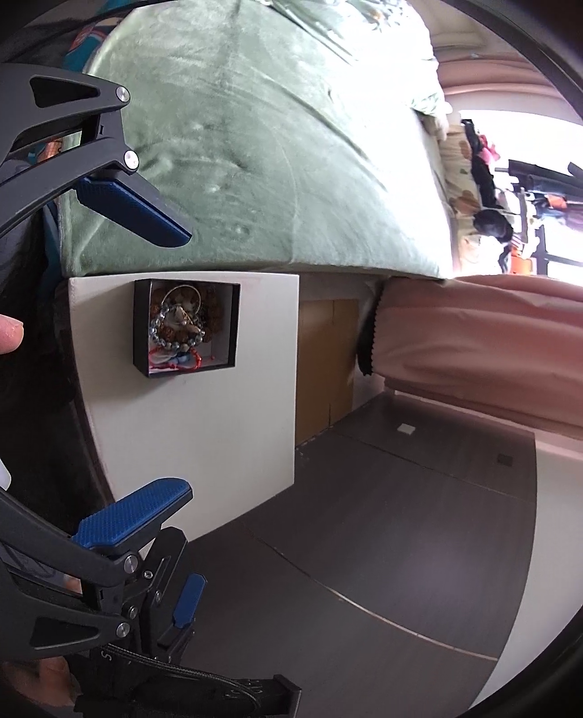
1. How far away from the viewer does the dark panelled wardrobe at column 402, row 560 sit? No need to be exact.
61 centimetres
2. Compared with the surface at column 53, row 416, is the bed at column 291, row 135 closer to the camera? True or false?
true
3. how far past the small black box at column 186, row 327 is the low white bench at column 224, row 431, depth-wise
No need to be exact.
11 centimetres
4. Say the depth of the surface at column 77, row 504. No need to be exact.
60 centimetres
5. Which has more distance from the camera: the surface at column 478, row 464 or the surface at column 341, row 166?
the surface at column 478, row 464
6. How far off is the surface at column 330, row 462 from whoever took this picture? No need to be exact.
115 centimetres
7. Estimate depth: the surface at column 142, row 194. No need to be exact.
8 centimetres
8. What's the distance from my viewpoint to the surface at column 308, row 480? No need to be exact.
105 centimetres
